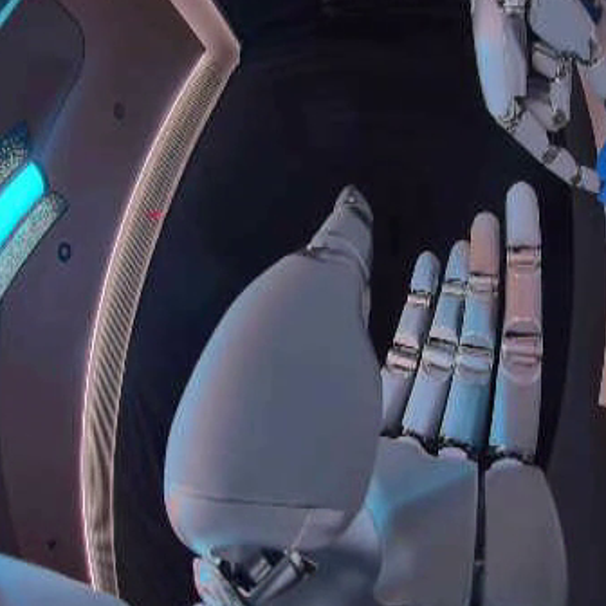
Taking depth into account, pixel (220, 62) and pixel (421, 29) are 56.2 inches apart.
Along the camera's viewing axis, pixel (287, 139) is 35.3 inches out.
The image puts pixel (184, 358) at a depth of 33.8 inches.
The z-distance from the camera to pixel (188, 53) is 50.9 inches.
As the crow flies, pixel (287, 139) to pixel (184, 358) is 30.3 inches.
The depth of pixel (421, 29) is 27.5 inches.
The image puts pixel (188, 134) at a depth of 51.8 inches.
